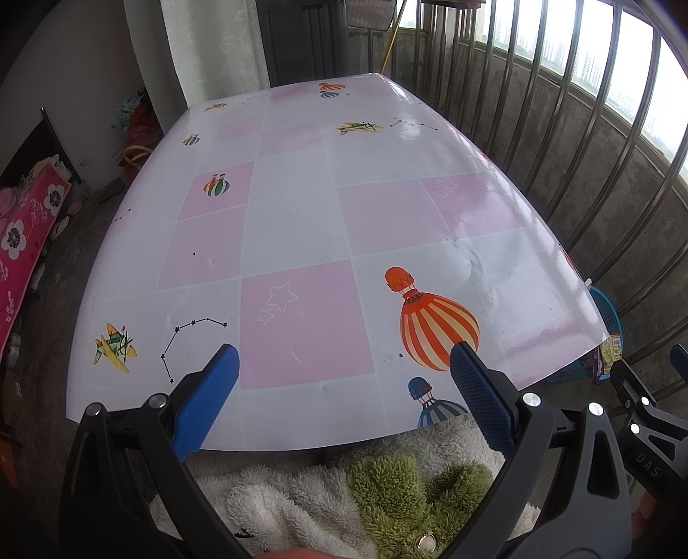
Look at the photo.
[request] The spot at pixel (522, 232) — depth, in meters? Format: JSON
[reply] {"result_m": 0.228}
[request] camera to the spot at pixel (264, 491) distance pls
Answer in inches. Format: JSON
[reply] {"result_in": 5.5}
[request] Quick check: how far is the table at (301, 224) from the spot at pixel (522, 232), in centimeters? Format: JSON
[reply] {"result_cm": 22.7}
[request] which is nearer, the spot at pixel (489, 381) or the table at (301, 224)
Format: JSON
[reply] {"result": "spot at pixel (489, 381)"}
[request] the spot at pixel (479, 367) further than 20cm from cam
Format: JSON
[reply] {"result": false}
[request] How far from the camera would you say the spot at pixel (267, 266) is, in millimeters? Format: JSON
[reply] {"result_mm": 218}
